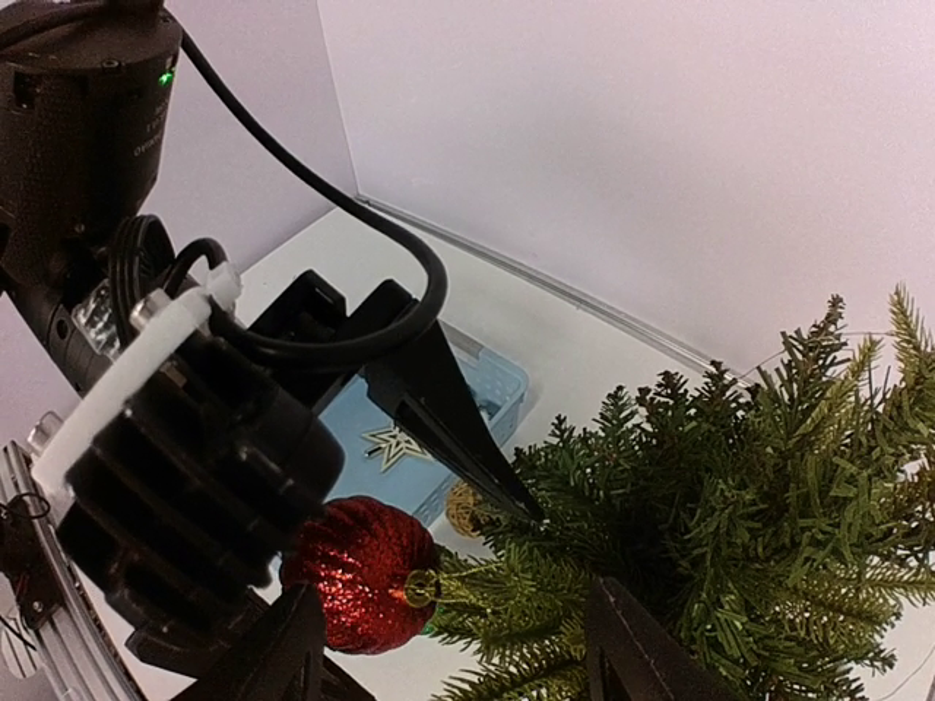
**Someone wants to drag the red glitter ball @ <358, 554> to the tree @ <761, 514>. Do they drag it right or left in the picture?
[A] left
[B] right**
B

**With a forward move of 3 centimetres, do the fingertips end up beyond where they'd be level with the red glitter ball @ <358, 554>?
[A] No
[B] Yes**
A

